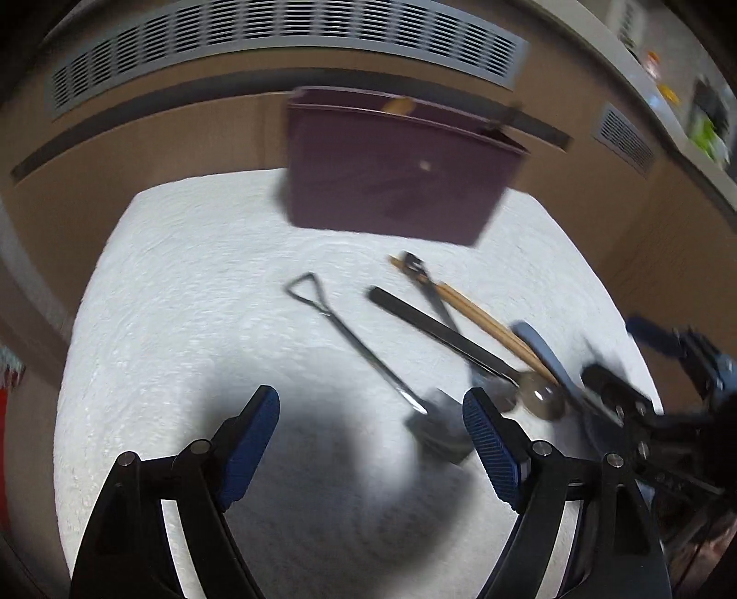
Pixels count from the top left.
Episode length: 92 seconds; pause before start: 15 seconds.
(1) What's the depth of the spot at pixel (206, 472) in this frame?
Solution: The depth is 6.1 cm.
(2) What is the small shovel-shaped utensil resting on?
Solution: It is resting on the white-covered table.
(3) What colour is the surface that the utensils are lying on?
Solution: White
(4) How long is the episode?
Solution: 92 seconds
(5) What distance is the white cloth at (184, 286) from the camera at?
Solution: The camera is 17.3 cm from the white cloth at (184, 286).
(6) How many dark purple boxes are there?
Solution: There is one dark purple box.
